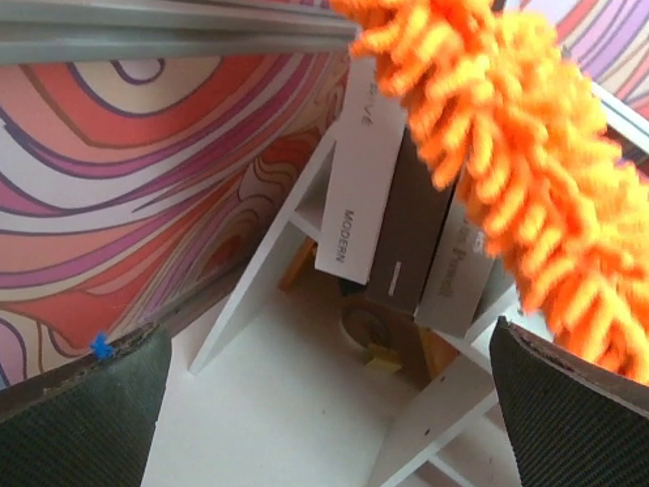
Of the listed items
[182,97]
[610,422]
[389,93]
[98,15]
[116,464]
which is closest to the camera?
[610,422]

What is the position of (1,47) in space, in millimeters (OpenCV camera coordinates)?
(-139, -84, 227)

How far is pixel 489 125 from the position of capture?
0.611 feet

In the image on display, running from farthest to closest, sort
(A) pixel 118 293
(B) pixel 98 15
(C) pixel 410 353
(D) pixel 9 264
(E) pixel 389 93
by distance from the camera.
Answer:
(C) pixel 410 353 → (A) pixel 118 293 → (D) pixel 9 264 → (B) pixel 98 15 → (E) pixel 389 93

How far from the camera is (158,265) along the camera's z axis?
0.597 m

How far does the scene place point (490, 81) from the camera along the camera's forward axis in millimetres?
184

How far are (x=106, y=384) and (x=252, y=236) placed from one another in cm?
74.5

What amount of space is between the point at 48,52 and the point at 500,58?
20.4 centimetres

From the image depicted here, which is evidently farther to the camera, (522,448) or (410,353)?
(410,353)

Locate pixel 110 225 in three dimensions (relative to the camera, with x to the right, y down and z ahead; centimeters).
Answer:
(-18.2, -1.5, 44.0)

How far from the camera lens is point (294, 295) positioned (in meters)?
0.779

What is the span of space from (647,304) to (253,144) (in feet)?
1.542

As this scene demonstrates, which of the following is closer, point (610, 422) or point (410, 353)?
point (610, 422)

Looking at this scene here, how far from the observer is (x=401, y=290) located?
1.283 feet

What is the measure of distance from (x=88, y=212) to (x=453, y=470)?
410mm

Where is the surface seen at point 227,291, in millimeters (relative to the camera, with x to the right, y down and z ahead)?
(-146, 74, 776)

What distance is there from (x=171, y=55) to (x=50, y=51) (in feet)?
0.313

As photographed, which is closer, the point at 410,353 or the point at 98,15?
the point at 98,15

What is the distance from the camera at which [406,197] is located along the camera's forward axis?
0.360m

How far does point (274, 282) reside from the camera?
0.648 metres

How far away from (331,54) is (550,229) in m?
0.476

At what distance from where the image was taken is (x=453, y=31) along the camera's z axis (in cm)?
18.0

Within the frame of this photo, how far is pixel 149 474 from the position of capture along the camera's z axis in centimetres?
47.2
